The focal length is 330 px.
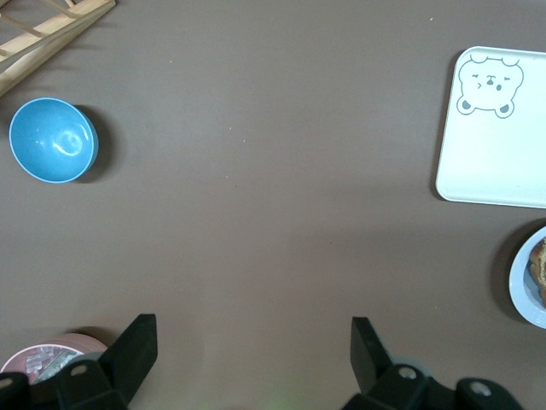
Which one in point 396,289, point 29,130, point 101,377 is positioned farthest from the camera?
point 396,289

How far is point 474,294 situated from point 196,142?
0.608 m

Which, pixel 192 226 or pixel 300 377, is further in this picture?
pixel 300 377

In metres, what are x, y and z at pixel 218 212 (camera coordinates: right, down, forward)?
(-0.104, 0.006, 0.608)

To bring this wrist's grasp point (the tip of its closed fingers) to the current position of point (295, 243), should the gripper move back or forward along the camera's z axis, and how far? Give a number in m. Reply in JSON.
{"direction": "forward", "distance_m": 0.457}

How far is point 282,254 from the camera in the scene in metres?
0.624

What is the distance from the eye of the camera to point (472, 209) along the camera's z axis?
619mm

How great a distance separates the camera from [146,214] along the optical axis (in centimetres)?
60.5

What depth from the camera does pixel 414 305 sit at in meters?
0.648

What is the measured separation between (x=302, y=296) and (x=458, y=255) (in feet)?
1.021

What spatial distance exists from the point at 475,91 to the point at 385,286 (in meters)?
0.389

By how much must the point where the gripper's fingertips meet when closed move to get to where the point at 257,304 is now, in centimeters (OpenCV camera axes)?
(-2.5, 12.3, 47.5)

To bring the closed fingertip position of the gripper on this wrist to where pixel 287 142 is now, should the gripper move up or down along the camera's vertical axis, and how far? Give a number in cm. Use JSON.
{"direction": "up", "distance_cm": 18.1}

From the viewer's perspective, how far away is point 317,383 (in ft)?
2.202

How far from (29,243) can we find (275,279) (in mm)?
464

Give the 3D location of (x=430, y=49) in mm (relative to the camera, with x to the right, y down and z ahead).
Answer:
(268, -275, 569)

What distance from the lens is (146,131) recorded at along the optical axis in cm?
58.0

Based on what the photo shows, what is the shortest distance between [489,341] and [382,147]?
45.5 centimetres

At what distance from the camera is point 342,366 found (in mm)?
666

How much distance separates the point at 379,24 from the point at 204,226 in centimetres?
46.8

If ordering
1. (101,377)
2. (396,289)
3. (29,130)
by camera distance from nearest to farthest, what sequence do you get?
(101,377) → (29,130) → (396,289)

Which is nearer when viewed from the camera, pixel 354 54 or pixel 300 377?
pixel 354 54

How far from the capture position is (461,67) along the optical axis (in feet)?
1.878

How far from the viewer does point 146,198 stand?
23.61 inches

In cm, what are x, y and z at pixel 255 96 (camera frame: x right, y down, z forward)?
(-3.5, -19.4, 57.5)

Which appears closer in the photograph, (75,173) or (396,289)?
(75,173)

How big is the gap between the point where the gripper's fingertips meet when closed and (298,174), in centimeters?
45.5
